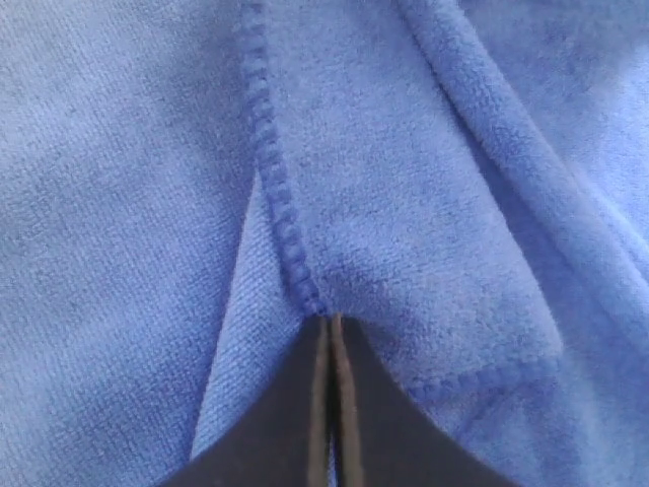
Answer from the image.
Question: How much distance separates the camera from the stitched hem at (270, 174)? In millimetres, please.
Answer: 118

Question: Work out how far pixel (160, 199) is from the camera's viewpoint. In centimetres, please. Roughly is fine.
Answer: 12

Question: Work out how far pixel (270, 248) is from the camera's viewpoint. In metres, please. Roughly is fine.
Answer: 0.12

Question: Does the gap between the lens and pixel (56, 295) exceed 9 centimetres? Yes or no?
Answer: yes

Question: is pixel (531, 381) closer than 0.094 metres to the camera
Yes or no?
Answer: no

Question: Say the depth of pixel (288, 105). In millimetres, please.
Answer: 121

